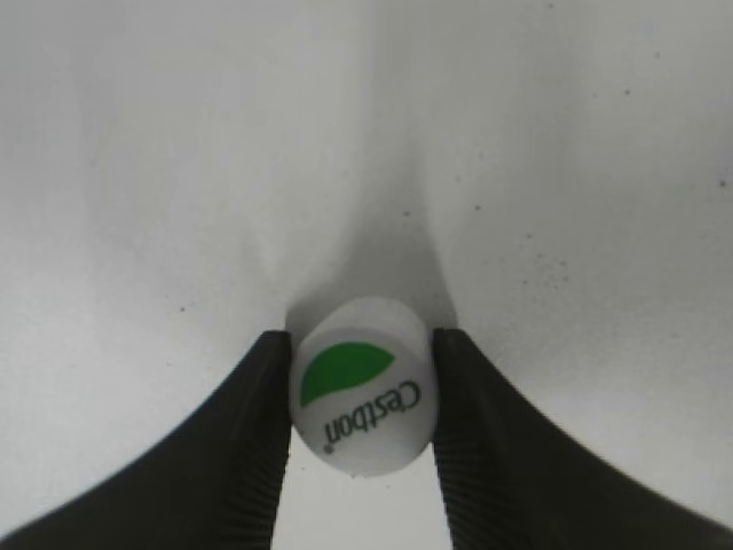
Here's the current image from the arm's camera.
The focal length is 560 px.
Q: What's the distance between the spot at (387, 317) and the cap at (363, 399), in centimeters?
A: about 1.6 cm
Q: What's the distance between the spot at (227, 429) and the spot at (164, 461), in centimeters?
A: about 1.0 cm
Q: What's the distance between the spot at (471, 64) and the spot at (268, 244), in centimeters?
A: about 5.1 cm
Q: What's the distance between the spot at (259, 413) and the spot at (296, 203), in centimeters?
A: about 4.2 cm
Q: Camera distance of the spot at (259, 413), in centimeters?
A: about 8.7 cm
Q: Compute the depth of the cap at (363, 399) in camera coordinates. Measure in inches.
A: about 4.2 in
